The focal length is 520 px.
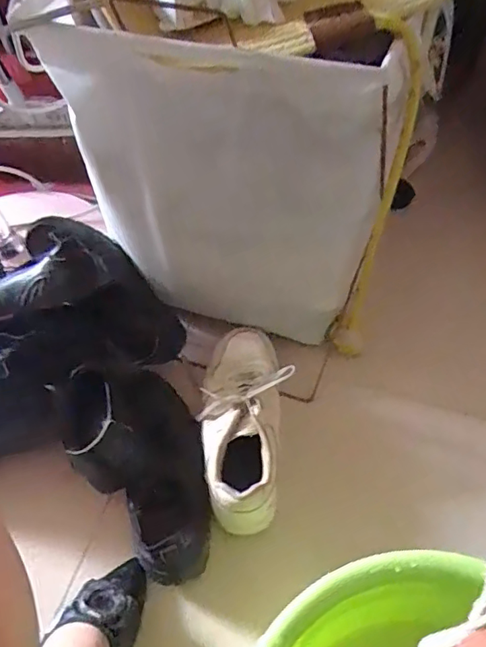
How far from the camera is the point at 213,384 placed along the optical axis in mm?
787

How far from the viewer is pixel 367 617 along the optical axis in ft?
1.582

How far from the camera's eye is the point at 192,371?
0.773 m

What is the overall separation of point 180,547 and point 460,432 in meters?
0.444

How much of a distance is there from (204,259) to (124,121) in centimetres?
18.4

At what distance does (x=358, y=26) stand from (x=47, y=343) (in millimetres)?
508

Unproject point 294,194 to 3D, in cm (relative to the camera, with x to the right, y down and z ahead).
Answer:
(5.5, -13.8, 55.4)

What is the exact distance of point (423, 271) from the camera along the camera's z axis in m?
1.091

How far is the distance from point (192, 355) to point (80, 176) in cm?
52.2

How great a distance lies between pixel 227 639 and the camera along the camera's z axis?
0.577m

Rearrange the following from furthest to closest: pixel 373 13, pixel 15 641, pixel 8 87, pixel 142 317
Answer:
pixel 8 87, pixel 142 317, pixel 373 13, pixel 15 641

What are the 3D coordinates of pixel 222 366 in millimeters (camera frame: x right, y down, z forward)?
(-31, 65, 775)

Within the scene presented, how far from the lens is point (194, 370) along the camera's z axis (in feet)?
2.541

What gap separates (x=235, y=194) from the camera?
56.7 cm

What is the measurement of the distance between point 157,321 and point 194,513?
260 mm

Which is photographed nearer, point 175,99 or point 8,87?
point 175,99

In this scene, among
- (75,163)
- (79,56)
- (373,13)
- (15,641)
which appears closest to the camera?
(15,641)

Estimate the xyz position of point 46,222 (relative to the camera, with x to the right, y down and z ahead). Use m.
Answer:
(-0.279, -0.143, 0.736)

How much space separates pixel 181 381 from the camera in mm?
767

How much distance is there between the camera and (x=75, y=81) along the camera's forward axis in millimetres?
524

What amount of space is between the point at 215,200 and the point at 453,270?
66.0cm

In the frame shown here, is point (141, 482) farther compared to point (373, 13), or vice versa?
point (141, 482)

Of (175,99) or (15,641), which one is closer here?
(15,641)
